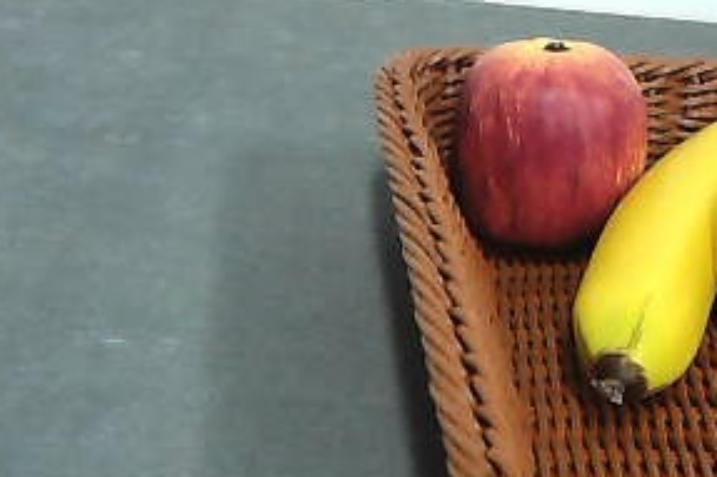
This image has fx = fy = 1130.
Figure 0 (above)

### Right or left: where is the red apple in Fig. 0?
Right

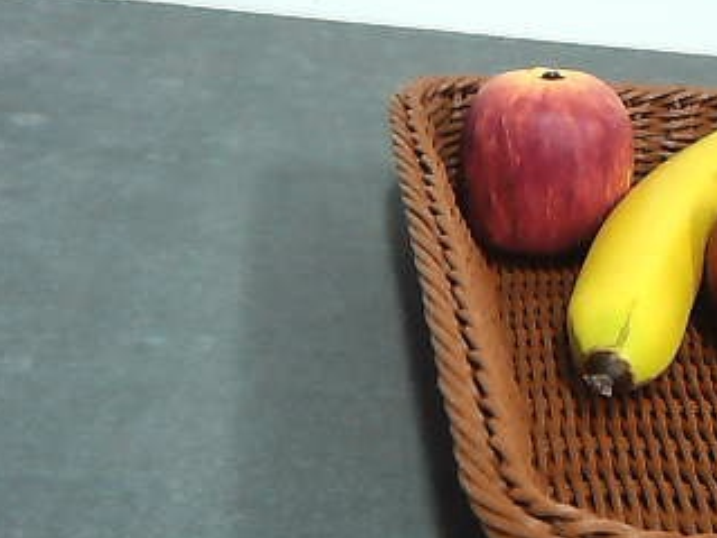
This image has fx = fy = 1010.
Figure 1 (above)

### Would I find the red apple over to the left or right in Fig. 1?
Right

